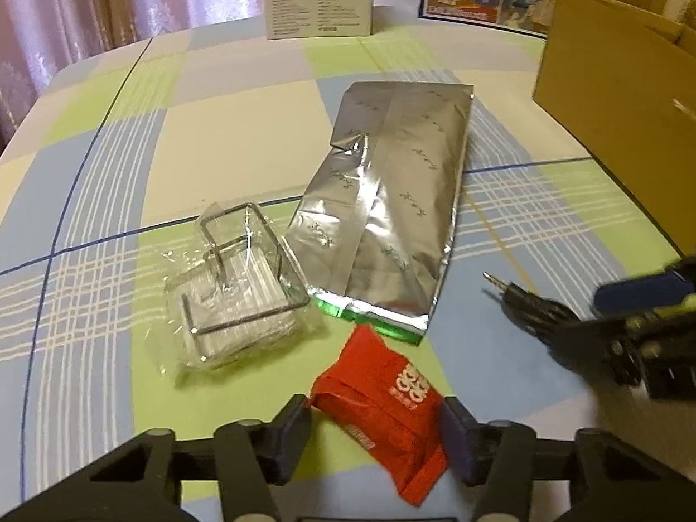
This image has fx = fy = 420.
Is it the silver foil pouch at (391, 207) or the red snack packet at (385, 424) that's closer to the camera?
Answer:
red snack packet
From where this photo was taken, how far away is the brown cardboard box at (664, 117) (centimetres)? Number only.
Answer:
22.1
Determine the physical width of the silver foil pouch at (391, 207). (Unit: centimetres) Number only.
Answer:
7.7
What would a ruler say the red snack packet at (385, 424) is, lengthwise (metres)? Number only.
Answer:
0.060
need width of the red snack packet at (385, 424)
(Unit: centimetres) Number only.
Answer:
3.6
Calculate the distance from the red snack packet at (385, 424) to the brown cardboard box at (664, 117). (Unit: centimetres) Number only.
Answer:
27.7
